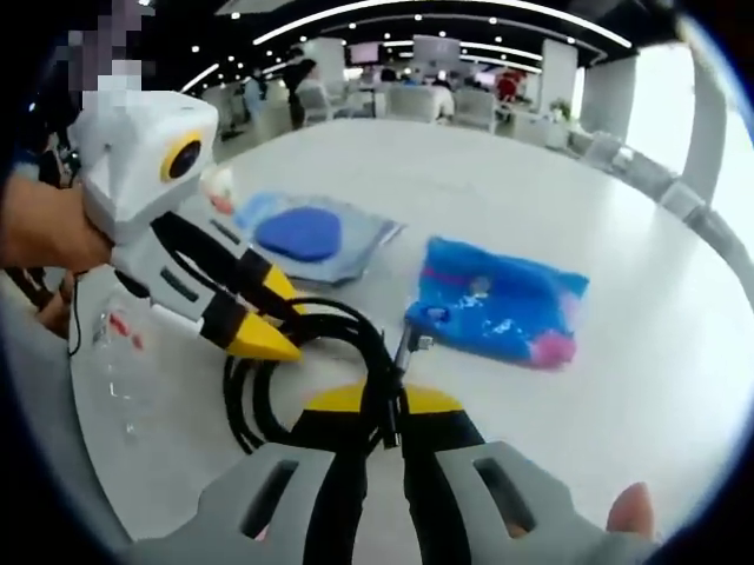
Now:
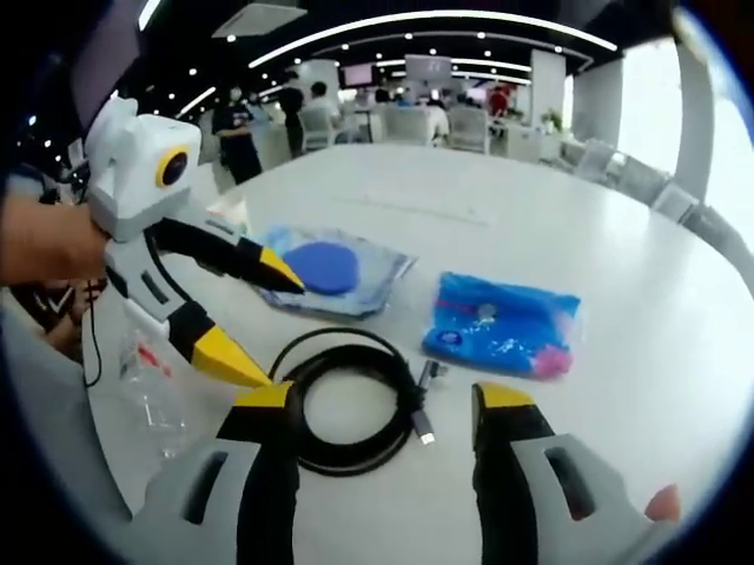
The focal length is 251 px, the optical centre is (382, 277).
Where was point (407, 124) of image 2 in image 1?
[411, 102]
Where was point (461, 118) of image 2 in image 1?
[467, 100]
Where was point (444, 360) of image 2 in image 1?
[429, 336]
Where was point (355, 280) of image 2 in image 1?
[336, 246]
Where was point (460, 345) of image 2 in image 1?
[447, 322]
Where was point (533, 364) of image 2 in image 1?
[531, 350]
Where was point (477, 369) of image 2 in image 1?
[467, 350]
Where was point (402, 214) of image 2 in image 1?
[396, 183]
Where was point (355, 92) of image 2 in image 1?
[360, 70]
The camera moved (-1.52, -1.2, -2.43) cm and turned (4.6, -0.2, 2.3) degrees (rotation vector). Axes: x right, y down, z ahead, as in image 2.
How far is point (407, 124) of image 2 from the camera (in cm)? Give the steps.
Match in image 1: (411, 102)
Lens distortion: too large to triangulate
Depth ≈ 210.0 cm
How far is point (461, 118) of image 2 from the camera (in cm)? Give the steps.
Match in image 1: (467, 100)
Lens distortion: too large to triangulate
Depth ≈ 234.1 cm
